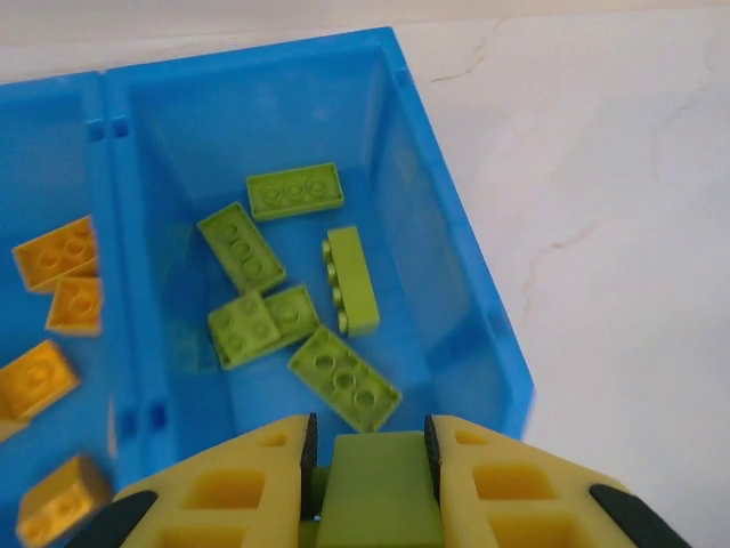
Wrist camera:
Which one is more in the foreground, pixel x=574, y=26 or pixel x=293, y=506?

I'd say pixel x=293, y=506.

how far away is pixel x=148, y=143 from the camera in this shot
I need it in cm. Roughly is fine.

Depth: 24 centimetres.

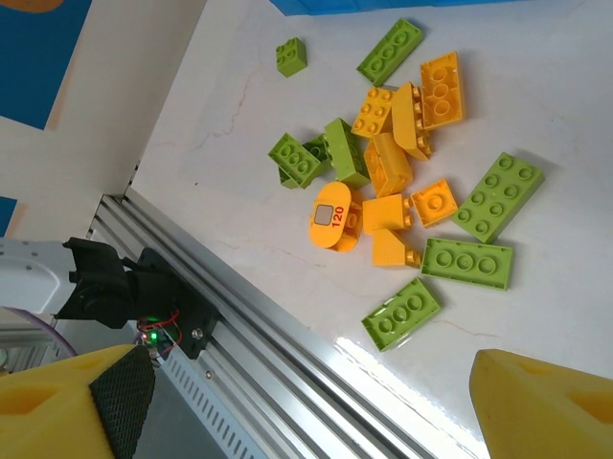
Which one is more in the foreground, pixel x=102, y=424 or pixel x=179, y=414?

I'd say pixel x=102, y=424.

how far away is pixel x=223, y=261 from the camera in this shot
I need it in cm. Roughly is fine.

Depth: 47 centimetres.

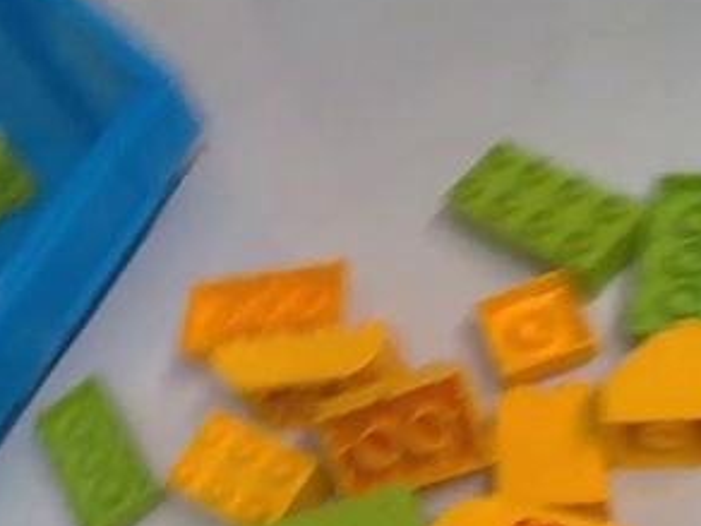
Which one is more in the foreground, pixel x=284, y=407 or pixel x=538, y=121?

I'd say pixel x=284, y=407.

how far away is pixel x=478, y=234 from the camera in this shot
I need it in cm. Roughly is fine.

Depth: 36 centimetres.

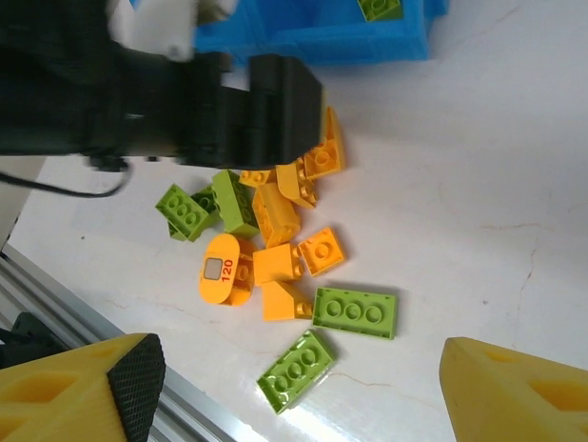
Which one is more in the foreground, pixel x=157, y=195 or pixel x=543, y=70?

I'd say pixel x=543, y=70.

how far away is pixel x=27, y=329 from the camera in this shot
I need it in cm. Roughly is fine.

Depth: 48 centimetres.

